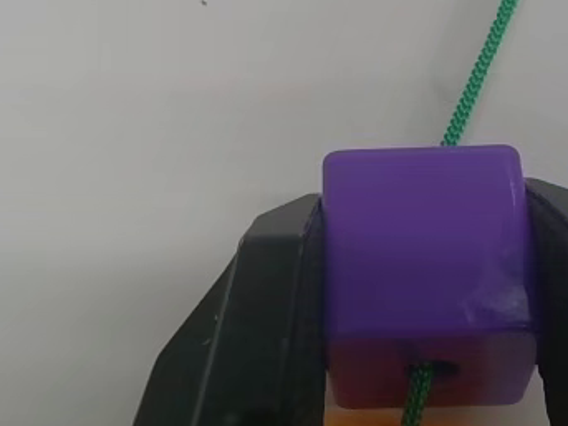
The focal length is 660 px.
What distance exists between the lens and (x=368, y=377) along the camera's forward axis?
92mm

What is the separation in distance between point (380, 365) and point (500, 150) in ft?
0.111

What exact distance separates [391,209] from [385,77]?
38 mm

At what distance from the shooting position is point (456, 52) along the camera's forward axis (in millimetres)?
114

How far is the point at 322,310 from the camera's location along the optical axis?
8.2 cm

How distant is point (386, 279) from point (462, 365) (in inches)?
0.66

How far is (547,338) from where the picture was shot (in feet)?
0.254

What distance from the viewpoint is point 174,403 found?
0.214ft

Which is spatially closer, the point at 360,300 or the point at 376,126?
the point at 360,300

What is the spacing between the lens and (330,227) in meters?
0.088

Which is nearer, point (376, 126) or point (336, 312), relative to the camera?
point (336, 312)

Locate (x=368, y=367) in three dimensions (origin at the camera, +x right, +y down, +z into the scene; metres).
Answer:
(0.011, 0.020, 0.089)

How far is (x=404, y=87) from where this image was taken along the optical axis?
4.51 inches

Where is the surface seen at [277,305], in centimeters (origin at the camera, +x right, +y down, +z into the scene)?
(0.0, 0.9, 6.9)

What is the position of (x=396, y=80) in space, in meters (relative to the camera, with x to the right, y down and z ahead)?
(0.020, -0.024, 0.115)

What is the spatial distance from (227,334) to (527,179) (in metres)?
0.050

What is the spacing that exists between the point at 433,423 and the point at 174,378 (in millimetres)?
52

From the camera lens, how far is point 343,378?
0.092 m

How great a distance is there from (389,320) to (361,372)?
0.012 metres

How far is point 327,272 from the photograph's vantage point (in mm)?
85
